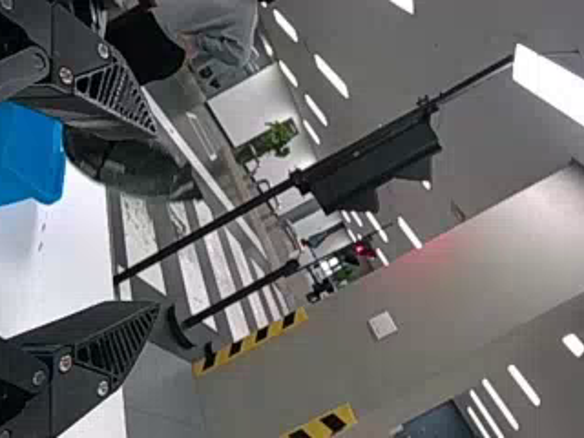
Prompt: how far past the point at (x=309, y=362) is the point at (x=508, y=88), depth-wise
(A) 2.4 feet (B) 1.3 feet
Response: B

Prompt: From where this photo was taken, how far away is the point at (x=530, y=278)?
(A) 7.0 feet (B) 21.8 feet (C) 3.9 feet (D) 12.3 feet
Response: A

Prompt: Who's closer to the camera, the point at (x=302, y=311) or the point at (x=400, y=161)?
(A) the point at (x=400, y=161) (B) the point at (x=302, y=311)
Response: A

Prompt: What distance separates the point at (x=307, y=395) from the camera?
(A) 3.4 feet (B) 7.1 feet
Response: B

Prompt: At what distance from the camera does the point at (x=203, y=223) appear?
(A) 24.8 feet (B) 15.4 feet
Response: B

